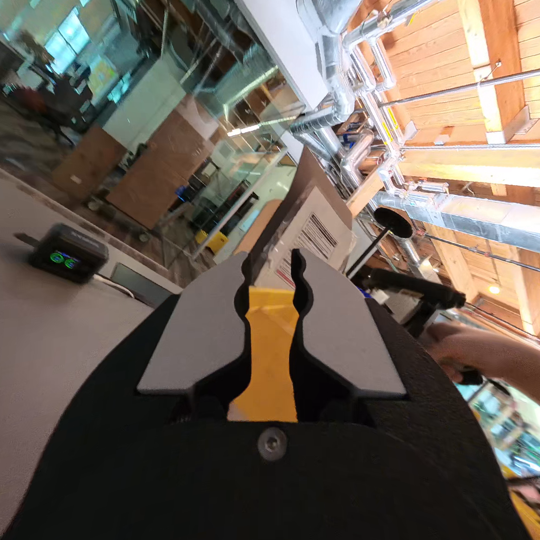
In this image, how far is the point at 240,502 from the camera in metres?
0.042

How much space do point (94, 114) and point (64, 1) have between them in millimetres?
1633

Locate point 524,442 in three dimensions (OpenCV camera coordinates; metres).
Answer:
(4.963, 3.347, 4.760)

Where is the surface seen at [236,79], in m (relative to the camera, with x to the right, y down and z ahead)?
(-0.570, -3.315, 4.338)

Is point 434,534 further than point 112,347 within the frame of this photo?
No

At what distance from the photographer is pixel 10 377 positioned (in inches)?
8.74

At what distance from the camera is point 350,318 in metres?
0.084

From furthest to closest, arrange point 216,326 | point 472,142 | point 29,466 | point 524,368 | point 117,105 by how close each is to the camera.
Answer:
point 117,105, point 472,142, point 524,368, point 29,466, point 216,326

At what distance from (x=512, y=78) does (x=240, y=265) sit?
2761 millimetres

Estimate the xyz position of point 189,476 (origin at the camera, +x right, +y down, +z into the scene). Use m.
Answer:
(-0.014, 0.037, 0.045)

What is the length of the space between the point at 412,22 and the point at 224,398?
3.556 metres

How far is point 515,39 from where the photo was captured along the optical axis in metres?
1.887

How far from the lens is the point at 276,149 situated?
4.267m

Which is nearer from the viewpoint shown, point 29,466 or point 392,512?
point 392,512

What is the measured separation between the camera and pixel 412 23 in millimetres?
2319

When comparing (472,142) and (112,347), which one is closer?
(112,347)

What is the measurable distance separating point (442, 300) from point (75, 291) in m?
0.525

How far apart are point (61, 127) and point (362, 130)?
16.532ft

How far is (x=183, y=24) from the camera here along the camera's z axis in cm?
421.3

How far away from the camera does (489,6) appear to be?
170.2cm

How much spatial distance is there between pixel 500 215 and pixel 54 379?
334.4cm

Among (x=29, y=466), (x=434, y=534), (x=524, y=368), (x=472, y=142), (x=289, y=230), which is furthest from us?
(x=472, y=142)

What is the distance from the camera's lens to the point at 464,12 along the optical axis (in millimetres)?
1756
